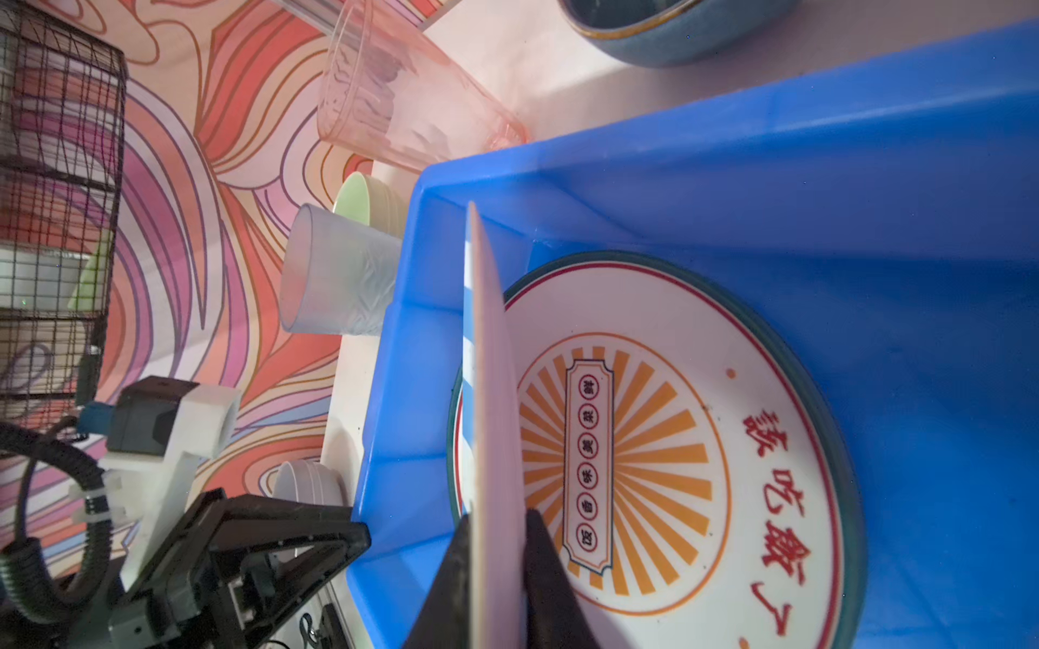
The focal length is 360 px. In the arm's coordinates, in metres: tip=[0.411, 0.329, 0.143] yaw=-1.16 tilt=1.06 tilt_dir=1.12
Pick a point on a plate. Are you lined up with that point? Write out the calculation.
Plate: at (690, 481)
Where the gripper would land if it went straight down: (668, 485)
Error right in the image ≈ 0.010 m
Error up in the image ≈ 0.002 m
Image right, in the arm's axes = (cos(yaw), sin(yaw)) = (cos(-1.16), sin(-1.16)) = (0.399, -0.917)
Image up, in the arm's axes = (-sin(yaw), cos(yaw)) = (0.917, 0.399)
Move = error right × image right + error up × image up = 0.010 × (0.399, -0.917) + 0.002 × (0.917, 0.399) = (0.006, -0.008) m
New position = tip + move = (0.411, 0.329) + (0.006, -0.008) = (0.417, 0.321) m
Length of the move = √(0.006² + (-0.008)²) = 0.010 m
Lined up (within 0.02 m)? 0.010 < 0.02, so yes
